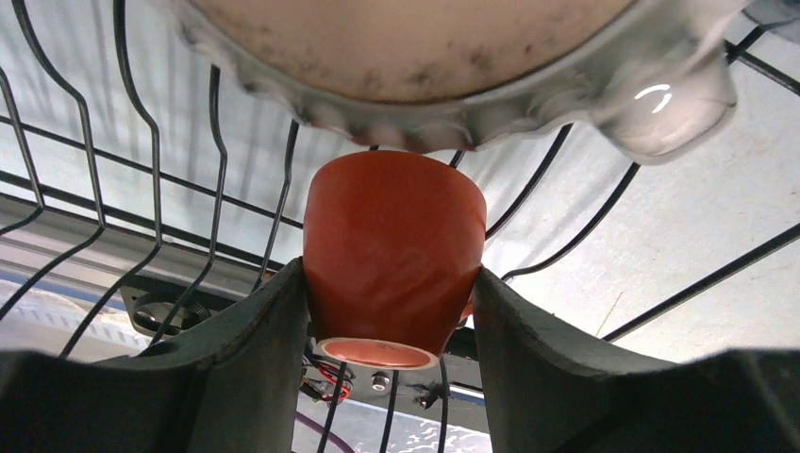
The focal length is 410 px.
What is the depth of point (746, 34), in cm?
12.5
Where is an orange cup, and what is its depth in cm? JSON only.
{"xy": [391, 226], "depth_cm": 11.7}
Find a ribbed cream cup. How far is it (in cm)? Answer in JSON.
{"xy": [424, 57], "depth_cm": 4.5}
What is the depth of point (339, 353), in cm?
13.4
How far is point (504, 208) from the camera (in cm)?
18.9
